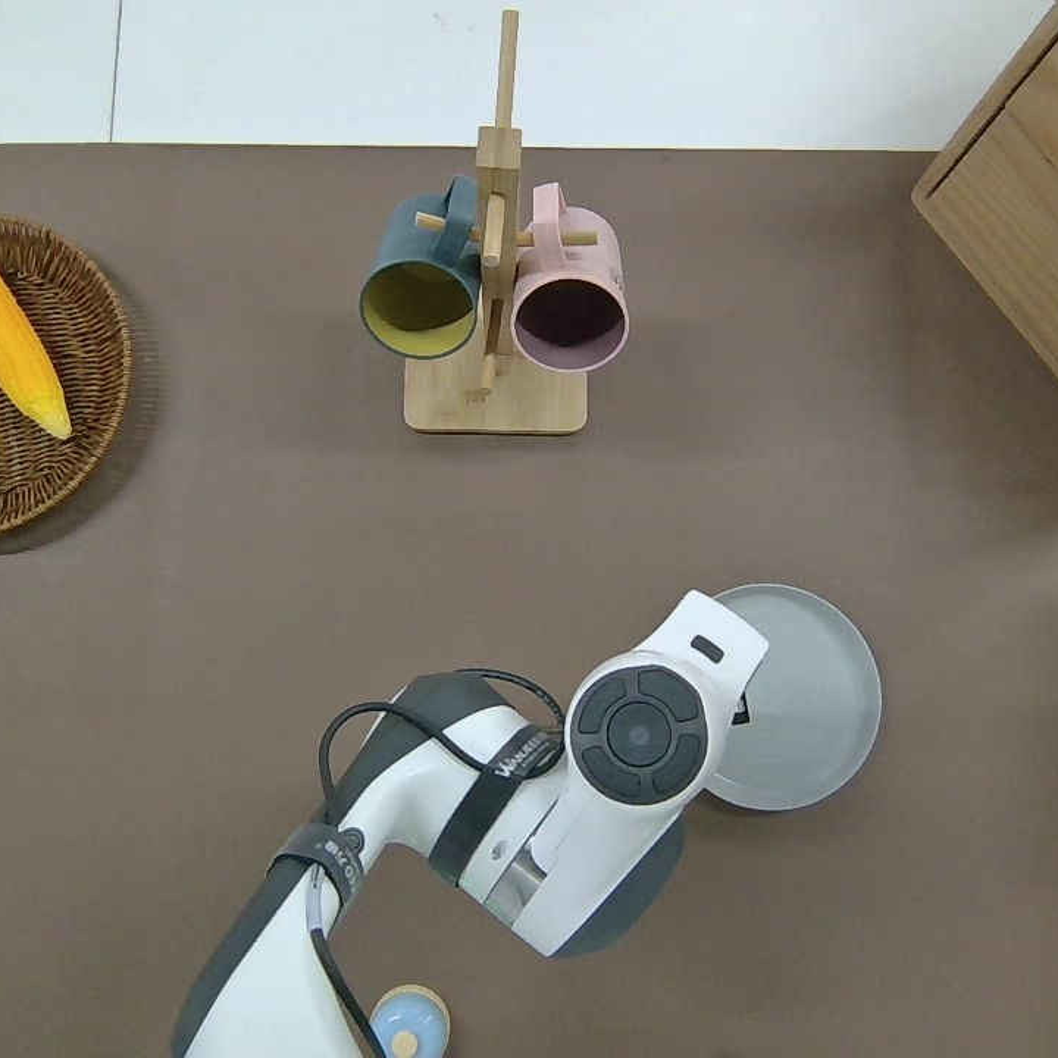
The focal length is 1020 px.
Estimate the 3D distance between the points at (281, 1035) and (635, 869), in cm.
20.0
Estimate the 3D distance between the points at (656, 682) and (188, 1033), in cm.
26.5
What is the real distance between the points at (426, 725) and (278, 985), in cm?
16.0
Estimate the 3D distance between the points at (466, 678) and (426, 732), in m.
0.045
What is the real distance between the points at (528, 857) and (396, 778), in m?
0.082
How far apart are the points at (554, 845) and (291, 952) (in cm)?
14.3
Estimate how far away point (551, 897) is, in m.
0.536
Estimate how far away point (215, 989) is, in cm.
44.1
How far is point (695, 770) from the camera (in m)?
0.509
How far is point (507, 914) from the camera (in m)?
0.554
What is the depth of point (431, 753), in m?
0.557
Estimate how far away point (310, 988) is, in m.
0.442
